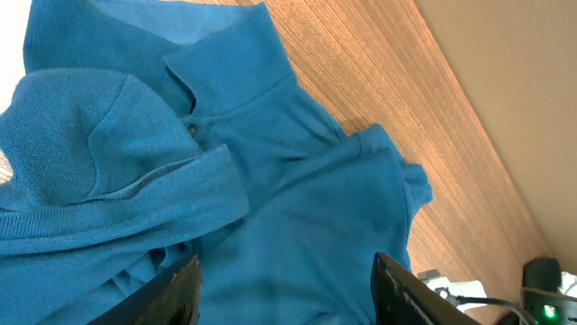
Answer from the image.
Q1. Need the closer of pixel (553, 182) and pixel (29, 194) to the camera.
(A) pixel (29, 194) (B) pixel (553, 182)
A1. A

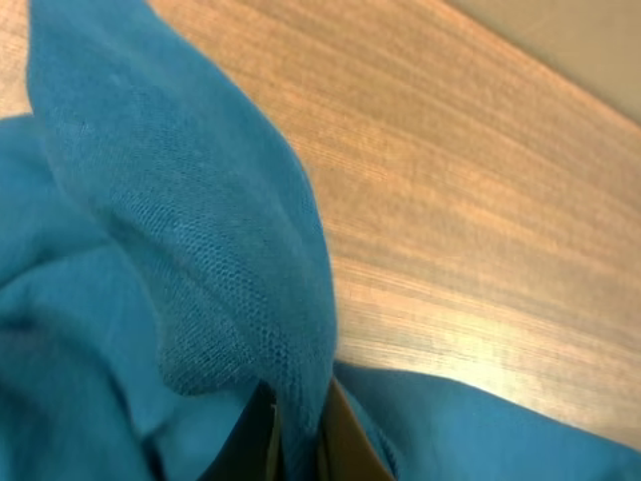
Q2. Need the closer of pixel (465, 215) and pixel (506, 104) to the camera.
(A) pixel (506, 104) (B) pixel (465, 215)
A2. B

